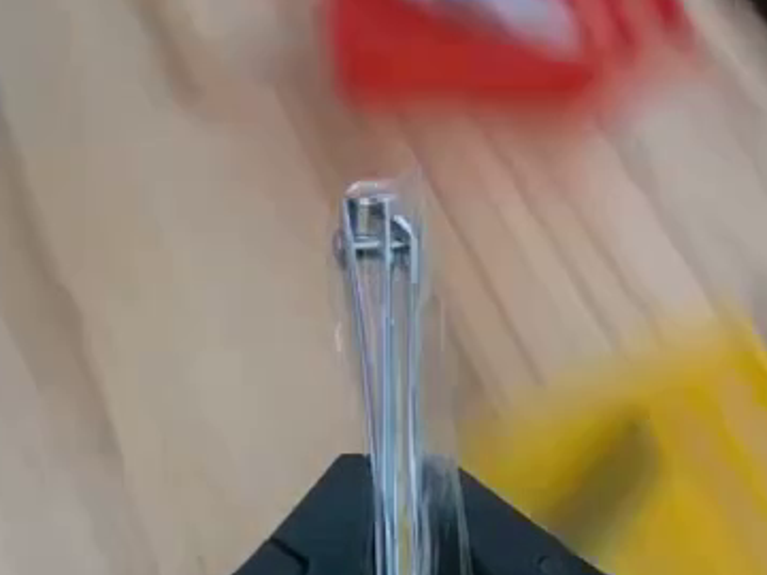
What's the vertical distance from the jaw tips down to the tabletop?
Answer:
14.0 cm
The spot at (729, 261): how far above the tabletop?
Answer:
0.0 cm
